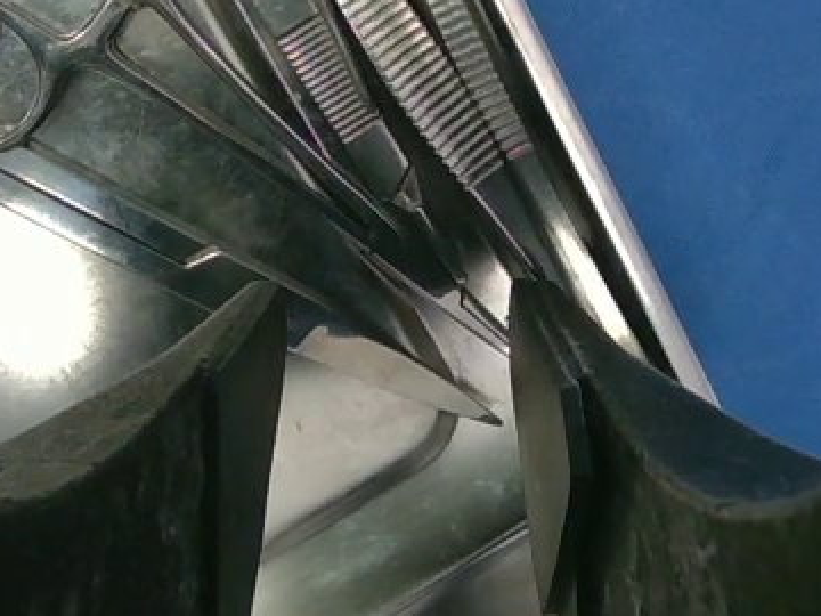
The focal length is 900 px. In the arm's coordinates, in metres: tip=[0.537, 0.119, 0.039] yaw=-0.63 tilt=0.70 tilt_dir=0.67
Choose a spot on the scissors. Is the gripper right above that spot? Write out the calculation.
Scissors: pixel (26, 181)
Going straight down, the gripper lands at: (384, 273)
Gap right in the picture ≈ -0.059 m
Gap up in the picture ≈ 0.019 m
Picture right, in the arm's axes = (cos(yaw), sin(yaw)) = (cos(-0.63), sin(-0.63)) = (0.808, -0.589)
Picture up, in the arm's axes = (-sin(yaw), cos(yaw)) = (0.589, 0.808)
Move = gap right · picture right + gap up · picture up = -0.059 · (0.808, -0.589) + 0.019 · (0.589, 0.808) = (-0.036, 0.050) m
New position = tip + move = (0.537, 0.119) + (-0.036, 0.050) = (0.501, 0.169) m
Length of the move = √((-0.036)² + 0.050²) = 0.062 m
Lined up (within 0.02 m)? 0.062 ≥ 0.02, so no
